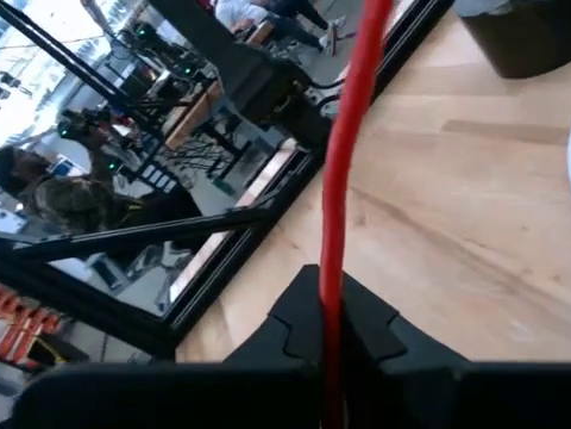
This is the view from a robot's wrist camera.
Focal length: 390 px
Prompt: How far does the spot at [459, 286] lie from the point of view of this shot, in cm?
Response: 26.0 cm

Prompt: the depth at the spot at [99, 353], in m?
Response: 3.502 m

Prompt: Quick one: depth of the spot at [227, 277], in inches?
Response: 21.0 in

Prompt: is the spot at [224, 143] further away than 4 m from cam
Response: No

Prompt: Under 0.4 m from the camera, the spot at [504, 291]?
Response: Yes

